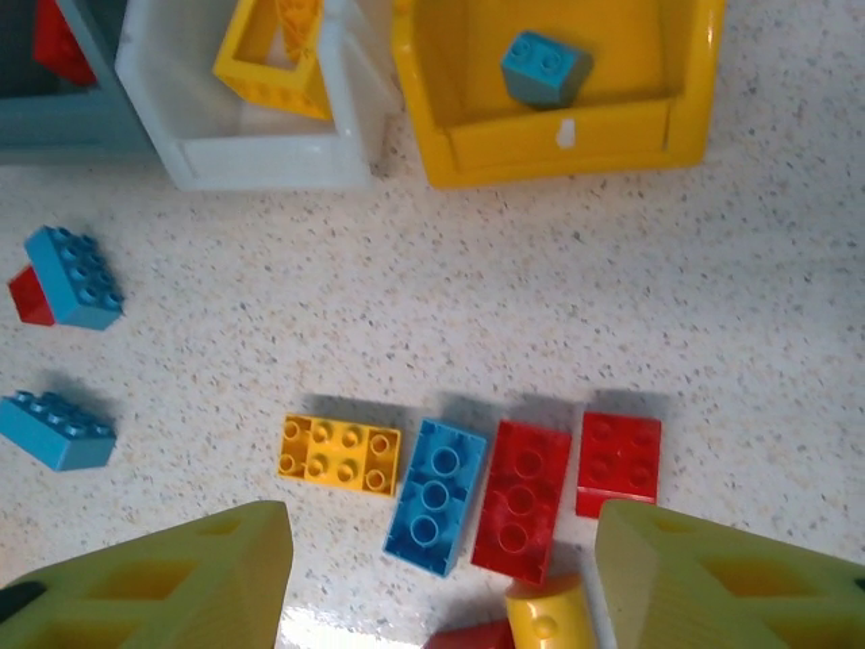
Operator: Any idea how far the yellow studded brick @ (338, 453) is from the long blue brick @ (435, 495)?
(A) 52 millimeters
(B) 29 millimeters
(C) 16 millimeters
Robot: (A)
Operator: What's nearer the camera in this picture, the square red brick @ (621, 463) or the yellow studded brick @ (338, 453)?
(A) the yellow studded brick
(B) the square red brick
Robot: (B)
Operator: 20 millimeters of clearance, enough for the long red brick @ (526, 498)?
(A) Yes
(B) No
Robot: (B)
Operator: How wide do my fingers need to spread to hold the yellow studded brick @ (338, 453)?
(A) 32 millimeters
(B) 69 millimeters
(C) 47 millimeters
Robot: (A)
